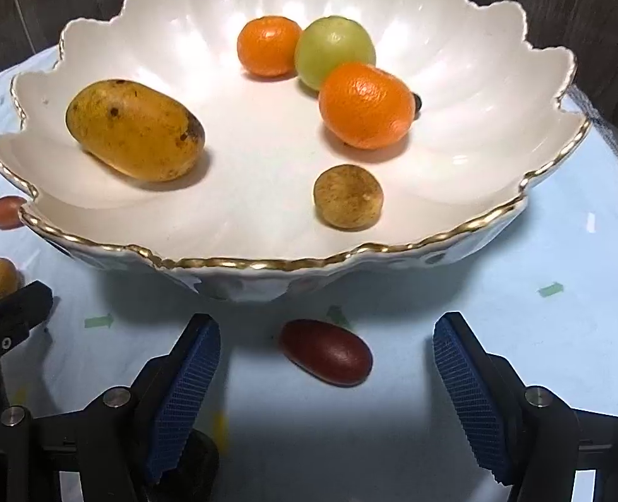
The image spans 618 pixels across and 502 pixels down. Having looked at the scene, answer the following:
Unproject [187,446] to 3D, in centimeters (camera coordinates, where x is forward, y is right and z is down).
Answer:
(10.3, -3.7, 5.9)

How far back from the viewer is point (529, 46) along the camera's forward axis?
0.526 feet

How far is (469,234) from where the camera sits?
0.276 ft

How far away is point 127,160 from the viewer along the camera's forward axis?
0.518 feet

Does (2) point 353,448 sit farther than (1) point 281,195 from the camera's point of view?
No

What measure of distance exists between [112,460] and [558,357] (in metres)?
0.149

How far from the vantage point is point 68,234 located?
0.090m

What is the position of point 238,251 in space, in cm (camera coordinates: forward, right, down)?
(15.4, -2.8, 0.0)

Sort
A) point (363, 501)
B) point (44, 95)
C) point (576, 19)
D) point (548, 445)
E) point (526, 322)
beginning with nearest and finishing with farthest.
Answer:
point (548, 445) → point (363, 501) → point (526, 322) → point (44, 95) → point (576, 19)

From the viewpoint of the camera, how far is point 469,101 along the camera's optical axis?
0.634ft

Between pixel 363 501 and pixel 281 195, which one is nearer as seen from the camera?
pixel 363 501

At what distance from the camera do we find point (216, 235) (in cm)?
16.1

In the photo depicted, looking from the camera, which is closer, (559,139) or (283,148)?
(559,139)

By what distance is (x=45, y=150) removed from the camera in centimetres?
14.6

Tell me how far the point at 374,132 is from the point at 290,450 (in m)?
0.134

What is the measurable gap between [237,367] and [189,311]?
0.031 metres

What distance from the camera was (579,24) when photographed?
0.827 ft

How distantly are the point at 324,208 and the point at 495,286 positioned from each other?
0.078 metres

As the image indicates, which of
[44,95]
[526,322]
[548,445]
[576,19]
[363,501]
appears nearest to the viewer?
[548,445]

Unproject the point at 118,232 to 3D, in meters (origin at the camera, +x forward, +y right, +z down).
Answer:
(0.145, -0.077, -0.006)

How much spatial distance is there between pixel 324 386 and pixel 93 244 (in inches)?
3.45

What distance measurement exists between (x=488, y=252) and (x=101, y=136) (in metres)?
0.177

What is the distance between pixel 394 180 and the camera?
17.6 cm
